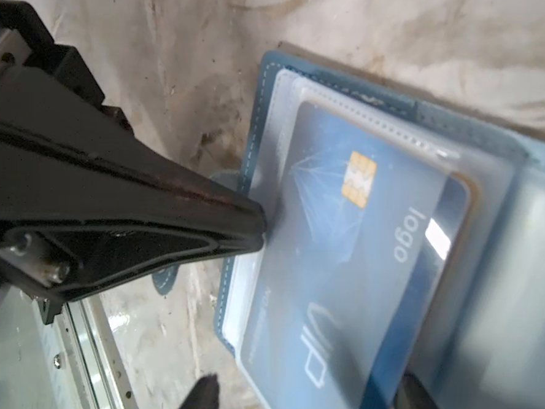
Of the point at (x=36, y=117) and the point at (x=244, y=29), the point at (x=36, y=117) is higher.
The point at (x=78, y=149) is 6 centimeters above the table.
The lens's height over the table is 9 centimeters.
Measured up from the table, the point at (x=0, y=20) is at 6 centimeters.
